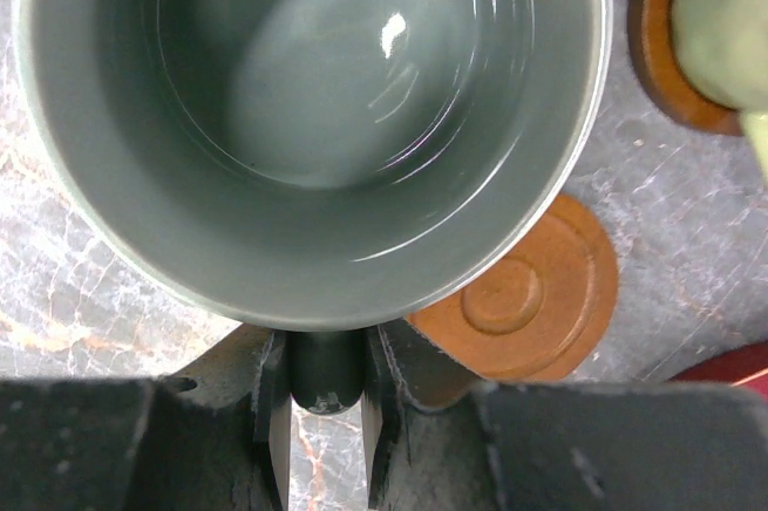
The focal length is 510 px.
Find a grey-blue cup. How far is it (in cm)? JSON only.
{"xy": [307, 185], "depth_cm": 13.6}
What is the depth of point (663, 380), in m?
0.27
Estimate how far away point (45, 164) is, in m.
0.21
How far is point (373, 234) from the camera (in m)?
0.11
